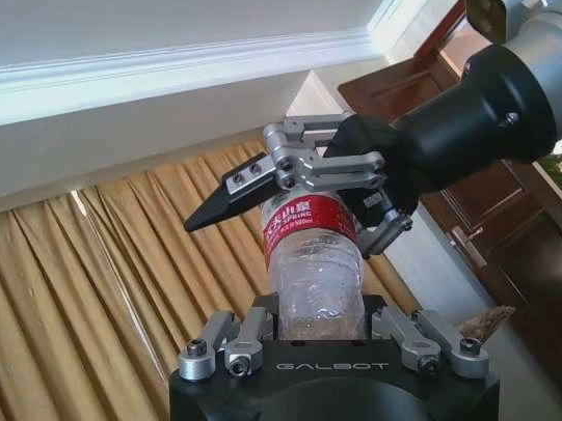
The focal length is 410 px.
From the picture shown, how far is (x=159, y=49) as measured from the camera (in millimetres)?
2011

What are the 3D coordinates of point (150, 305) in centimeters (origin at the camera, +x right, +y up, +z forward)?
(-71.5, -52.2, 227.0)

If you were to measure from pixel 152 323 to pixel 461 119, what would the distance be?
87.84 inches

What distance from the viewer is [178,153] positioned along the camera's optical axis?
8.906 feet

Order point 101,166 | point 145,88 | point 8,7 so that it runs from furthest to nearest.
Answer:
1. point 101,166
2. point 145,88
3. point 8,7

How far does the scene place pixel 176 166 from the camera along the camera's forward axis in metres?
2.798

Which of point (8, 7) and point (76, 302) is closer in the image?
point (8, 7)

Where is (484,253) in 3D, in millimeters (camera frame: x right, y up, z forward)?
(1041, -221, 2039)

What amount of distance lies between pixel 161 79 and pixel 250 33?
0.605m

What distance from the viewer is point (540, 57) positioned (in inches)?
8.30

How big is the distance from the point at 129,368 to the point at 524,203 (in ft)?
7.449

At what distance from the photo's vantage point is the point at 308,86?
2553 mm

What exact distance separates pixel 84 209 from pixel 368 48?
212.1 cm

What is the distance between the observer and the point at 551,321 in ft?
6.435

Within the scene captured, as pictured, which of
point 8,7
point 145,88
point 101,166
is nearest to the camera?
point 8,7

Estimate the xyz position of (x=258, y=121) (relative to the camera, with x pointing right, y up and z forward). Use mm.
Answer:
(-150, 593, 2749)

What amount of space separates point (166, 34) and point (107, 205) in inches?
42.42

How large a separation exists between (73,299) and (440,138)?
2271 millimetres

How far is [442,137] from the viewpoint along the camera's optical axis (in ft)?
0.820

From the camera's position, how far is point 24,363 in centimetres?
192.9

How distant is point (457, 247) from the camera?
6.748ft

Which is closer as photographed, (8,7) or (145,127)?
(8,7)
